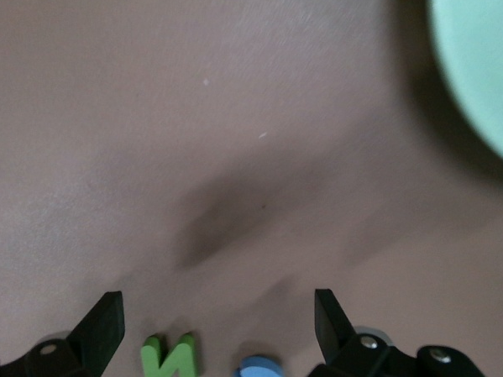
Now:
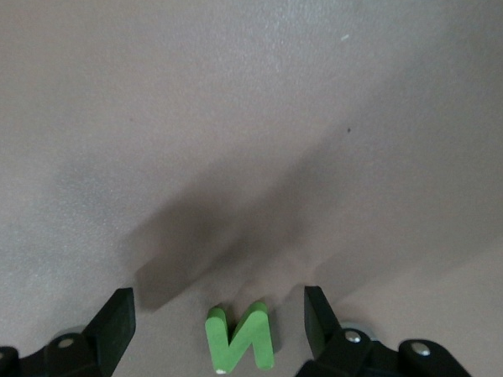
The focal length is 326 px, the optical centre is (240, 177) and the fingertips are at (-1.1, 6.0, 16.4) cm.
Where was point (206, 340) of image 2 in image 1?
[141, 363]
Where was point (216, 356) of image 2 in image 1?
[148, 375]
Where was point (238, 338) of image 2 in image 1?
[167, 364]
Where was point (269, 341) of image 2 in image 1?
[192, 368]
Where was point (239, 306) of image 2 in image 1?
[171, 337]
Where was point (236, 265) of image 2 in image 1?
[170, 304]
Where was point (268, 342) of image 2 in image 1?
[191, 369]
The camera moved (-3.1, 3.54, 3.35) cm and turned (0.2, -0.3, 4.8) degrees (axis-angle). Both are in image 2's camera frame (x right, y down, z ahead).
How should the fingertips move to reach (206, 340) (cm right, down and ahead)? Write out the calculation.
In image 1: (141, 363)
Lens distortion: small
Without the rotation = (141, 363) rotated by (-0.2, 0.3, -4.8) degrees = (159, 372)
Shift in x = 159 - 206 = -47 px
Pixels from centre = 159 - 240 = -81 px
Depth = (focal length * move right - pixels from centre * move ahead) / shift = (326 * (-3.1) - (-81) * 3.35) / (-47) = (-1010.6 - (-271.35)) / (-47) = -739.25 / (-47) = 15.7 cm
Right of the camera = (x - centre x) * depth / focal length = (206 - 240) * 15.7 / 326 = -1.6 cm
Down from the camera = (y - centre y) * depth / focal length = (340 - 177) * 15.7 / 326 = 7.8 cm
Offset = (right, down, depth) - fingertips = (-1.6, 7.8, 15.7) - (-1.1, 6.0, 16.4) = (-0.5, 1.8, -0.7) cm
Would the fingertips close on that exact spot? no
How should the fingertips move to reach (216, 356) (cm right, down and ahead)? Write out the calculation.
In image 1: (148, 375)
Lens distortion: small
Without the rotation = (148, 375) rotated by (-0.2, 0.3, -4.8) degrees = (167, 383)
Shift in x = 167 - 216 = -49 px
Pixels from centre = 167 - 240 = -73 px
Depth = (focal length * move right - pixels from centre * move ahead) / shift = (326 * (-3.1) - (-73) * 3.35) / (-49) = (-1010.6 - (-244.55)) / (-49) = -766.05 / (-49) = 15.6 cm
Right of the camera = (x - centre x) * depth / focal length = (216 - 240) * 15.6 / 326 = -1.1 cm
Down from the camera = (y - centre y) * depth / focal length = (356 - 177) * 15.6 / 326 = 8.6 cm
Offset = (right, down, depth) - fingertips = (-1.1, 8.6, 15.6) - (-1.1, 6.0, 16.4) = (0.0, 2.6, -0.8) cm
Would the fingertips close on that exact spot? no
